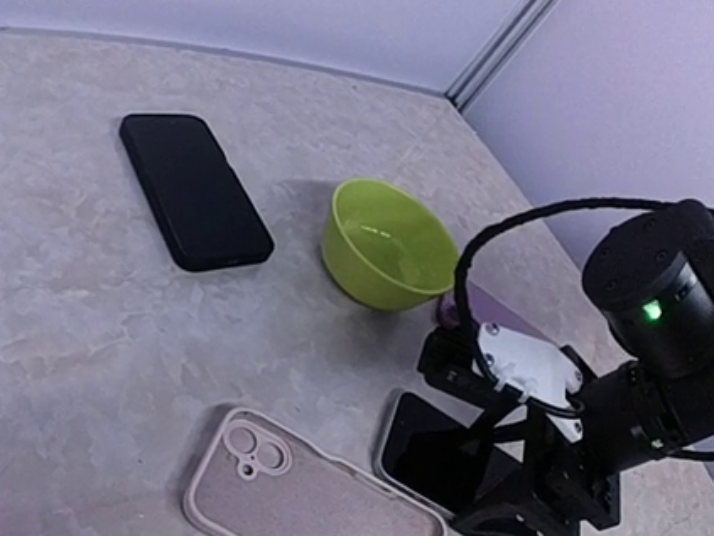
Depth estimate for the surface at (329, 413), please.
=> 0.362 m
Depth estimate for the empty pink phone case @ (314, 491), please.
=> 0.319 m
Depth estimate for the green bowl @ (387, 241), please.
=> 0.485 m
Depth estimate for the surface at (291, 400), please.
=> 0.353 m
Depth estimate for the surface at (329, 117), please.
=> 0.611 m
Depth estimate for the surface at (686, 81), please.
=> 0.653 m
